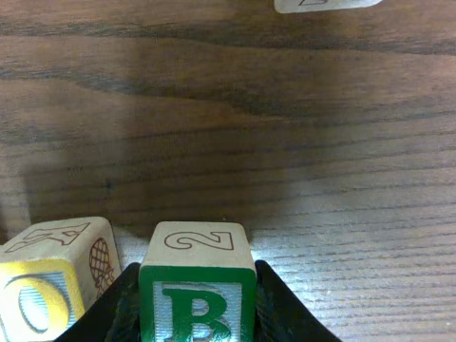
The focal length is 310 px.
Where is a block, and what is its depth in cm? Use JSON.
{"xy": [199, 274], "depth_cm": 7.6}
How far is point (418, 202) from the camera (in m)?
0.102
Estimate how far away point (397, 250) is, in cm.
10.6
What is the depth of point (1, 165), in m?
0.108
